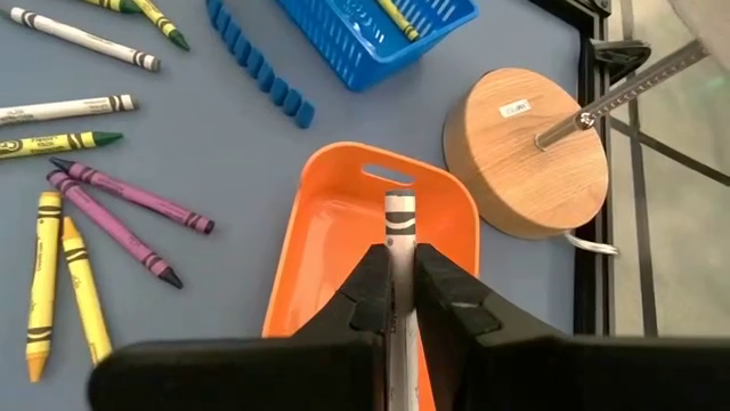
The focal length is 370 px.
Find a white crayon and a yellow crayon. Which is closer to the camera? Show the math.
White crayon: pixel (72, 34), depth ≈ 22.3 cm
Yellow crayon: pixel (49, 203), depth ≈ 19.1 cm
Comparison: 19.1 < 22.3
Closer: yellow crayon
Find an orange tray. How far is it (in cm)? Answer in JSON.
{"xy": [335, 227], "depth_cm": 24.3}
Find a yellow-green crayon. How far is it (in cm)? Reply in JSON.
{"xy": [168, 32], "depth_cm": 24.5}
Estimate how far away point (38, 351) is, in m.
0.172
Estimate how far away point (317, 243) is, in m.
0.236
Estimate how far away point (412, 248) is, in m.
0.099
